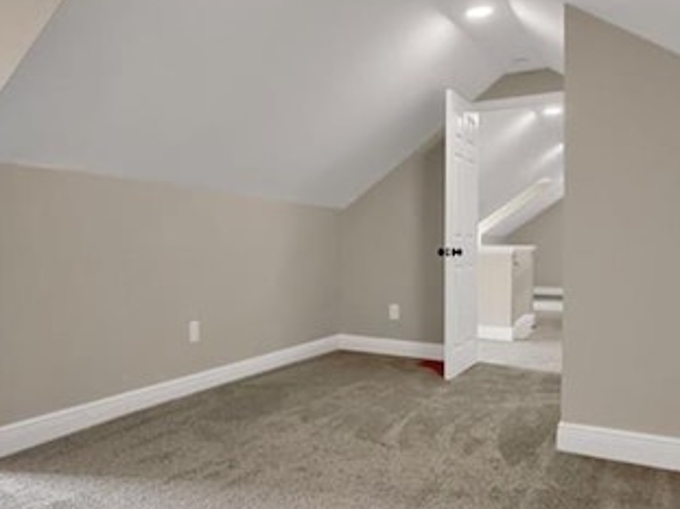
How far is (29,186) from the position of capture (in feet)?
8.71

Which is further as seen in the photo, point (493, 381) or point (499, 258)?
point (499, 258)

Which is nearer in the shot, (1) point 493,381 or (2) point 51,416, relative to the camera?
(2) point 51,416

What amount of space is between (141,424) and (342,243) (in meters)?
2.96

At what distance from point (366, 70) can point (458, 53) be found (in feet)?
2.64

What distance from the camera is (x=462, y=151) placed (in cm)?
452

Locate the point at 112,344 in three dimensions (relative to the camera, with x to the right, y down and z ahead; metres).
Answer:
(-1.25, 0.49, 3.12)

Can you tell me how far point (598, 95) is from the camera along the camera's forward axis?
9.81 ft

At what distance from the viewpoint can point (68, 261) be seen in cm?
286

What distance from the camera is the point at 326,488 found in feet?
7.99

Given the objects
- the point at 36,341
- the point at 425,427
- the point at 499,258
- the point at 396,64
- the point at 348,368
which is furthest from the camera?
the point at 499,258

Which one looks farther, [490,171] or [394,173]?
[490,171]

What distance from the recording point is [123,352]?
126 inches

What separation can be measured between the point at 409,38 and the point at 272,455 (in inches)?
100

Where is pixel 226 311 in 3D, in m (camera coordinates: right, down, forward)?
(-0.81, 0.39, 4.08)

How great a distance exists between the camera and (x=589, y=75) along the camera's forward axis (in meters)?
3.00

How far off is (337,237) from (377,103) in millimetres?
1606

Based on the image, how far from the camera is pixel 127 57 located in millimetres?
2502

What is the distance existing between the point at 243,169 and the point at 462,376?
2187 millimetres

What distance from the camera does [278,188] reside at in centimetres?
452

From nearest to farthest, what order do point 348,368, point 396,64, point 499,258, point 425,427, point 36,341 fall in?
point 36,341
point 425,427
point 396,64
point 348,368
point 499,258

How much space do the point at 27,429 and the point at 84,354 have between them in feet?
1.48

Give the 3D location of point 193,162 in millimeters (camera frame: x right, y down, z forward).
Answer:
(-897, -552, 3514)
